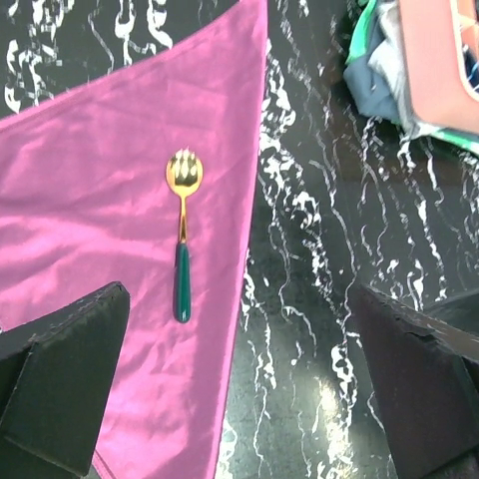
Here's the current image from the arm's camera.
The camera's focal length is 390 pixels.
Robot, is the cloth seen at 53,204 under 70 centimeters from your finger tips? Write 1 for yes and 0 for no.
1
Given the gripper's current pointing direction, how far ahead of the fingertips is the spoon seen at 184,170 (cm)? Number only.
25.9
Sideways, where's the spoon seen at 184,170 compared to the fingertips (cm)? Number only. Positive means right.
-7.2
